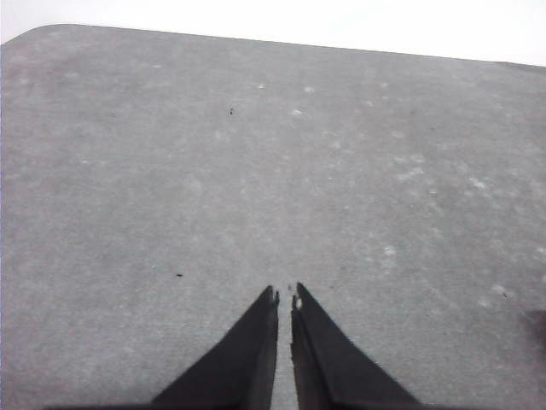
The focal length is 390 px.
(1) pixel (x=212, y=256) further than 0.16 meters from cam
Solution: yes
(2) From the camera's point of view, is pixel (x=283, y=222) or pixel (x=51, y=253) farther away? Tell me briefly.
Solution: Pixel (x=283, y=222) sits farther back.
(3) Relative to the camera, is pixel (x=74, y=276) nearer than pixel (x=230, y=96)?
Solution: yes
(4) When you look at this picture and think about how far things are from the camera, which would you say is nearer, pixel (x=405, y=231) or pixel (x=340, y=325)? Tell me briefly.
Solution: Pixel (x=340, y=325) is the nearer one.
